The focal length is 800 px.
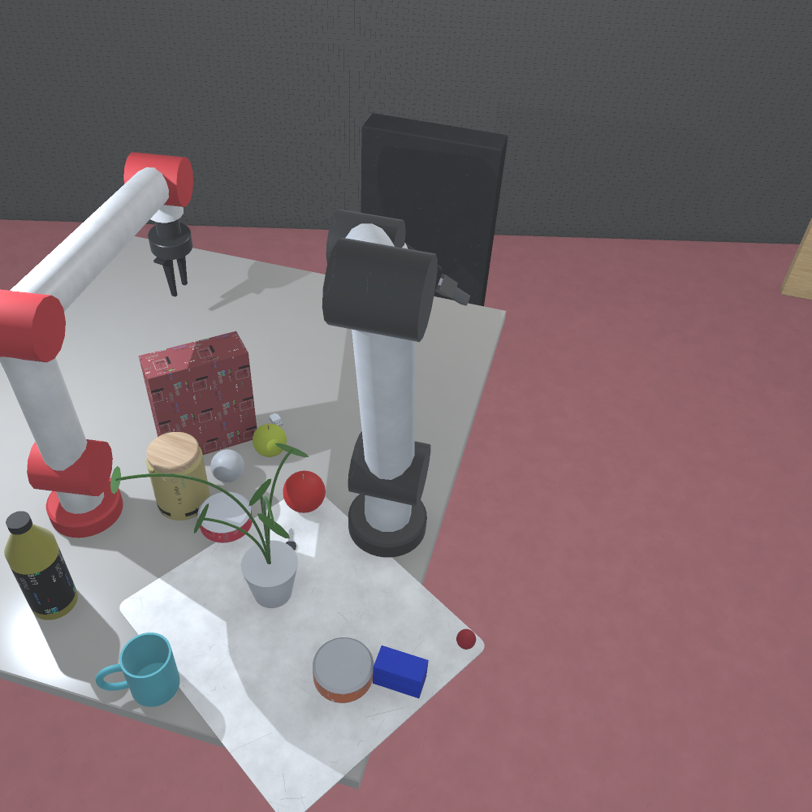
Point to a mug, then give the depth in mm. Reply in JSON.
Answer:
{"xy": [144, 662], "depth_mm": 1116}

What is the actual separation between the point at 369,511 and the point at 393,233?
17.20 inches

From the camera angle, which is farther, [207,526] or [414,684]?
[207,526]

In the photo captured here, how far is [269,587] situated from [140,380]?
61.1cm

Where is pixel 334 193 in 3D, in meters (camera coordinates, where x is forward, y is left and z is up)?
(3.371, 0.303, 0.896)

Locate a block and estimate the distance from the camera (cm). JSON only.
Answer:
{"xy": [399, 671], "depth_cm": 108.9}

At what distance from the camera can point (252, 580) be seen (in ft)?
3.78

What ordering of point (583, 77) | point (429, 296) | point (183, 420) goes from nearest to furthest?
1. point (429, 296)
2. point (183, 420)
3. point (583, 77)

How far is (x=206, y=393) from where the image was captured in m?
1.34

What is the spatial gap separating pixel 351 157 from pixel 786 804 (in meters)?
2.64

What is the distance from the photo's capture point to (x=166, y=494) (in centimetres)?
126.7

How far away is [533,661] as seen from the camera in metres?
2.04

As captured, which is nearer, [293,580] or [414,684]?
[414,684]

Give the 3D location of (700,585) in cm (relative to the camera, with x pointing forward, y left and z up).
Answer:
(222.8, -82.1, -50.2)

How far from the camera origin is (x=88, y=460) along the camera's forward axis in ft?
3.95

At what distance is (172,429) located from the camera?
1.35 meters

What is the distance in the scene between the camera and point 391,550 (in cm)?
126.3

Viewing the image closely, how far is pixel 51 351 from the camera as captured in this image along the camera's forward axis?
41.32 inches

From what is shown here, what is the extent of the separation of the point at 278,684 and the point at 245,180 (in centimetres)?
261.9
